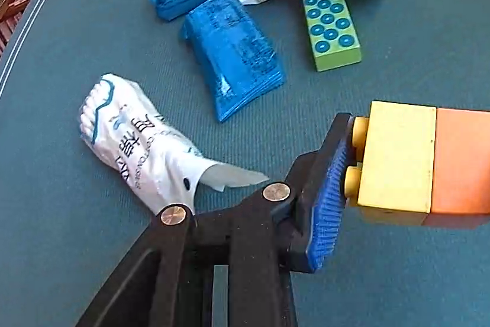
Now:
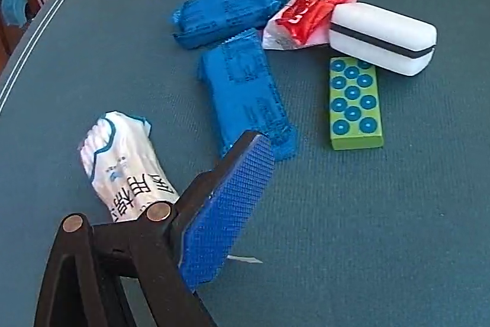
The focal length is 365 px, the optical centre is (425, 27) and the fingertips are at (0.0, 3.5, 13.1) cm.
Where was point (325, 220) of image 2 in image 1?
[321, 128]
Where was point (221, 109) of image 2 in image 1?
[211, 51]
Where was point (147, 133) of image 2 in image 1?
[143, 90]
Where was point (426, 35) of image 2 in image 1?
out of view
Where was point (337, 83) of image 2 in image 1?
[312, 14]
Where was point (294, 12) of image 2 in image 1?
out of view
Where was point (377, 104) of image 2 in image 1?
[351, 24]
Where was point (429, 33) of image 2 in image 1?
out of view
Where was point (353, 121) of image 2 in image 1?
[332, 40]
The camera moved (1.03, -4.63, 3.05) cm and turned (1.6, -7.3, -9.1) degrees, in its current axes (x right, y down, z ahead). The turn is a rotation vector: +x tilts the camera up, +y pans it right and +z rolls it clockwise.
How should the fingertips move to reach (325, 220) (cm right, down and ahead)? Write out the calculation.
In image 1: (321, 128)
Lens distortion: too large to triangulate
Depth ≈ 16.5 cm
Right of the camera ≈ -5.1 cm
Down from the camera ≈ 10.0 cm
Offset = (right, down, depth) - fingertips = (-5.1, 10.0, 16.5) - (0.0, 3.5, 13.1) = (-5.1, 6.5, 3.4) cm
Between the fingers? no
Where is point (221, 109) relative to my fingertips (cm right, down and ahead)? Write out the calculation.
In image 1: (211, 51)
Lens distortion: too large to triangulate
Depth ≈ 18.3 cm
Right of the camera ≈ -11.7 cm
Down from the camera ≈ 4.7 cm
Offset = (right, down, depth) - fingertips = (-11.7, 4.7, 18.3) - (0.0, 3.5, 13.1) = (-11.7, 1.2, 5.2) cm
Between the fingers? no
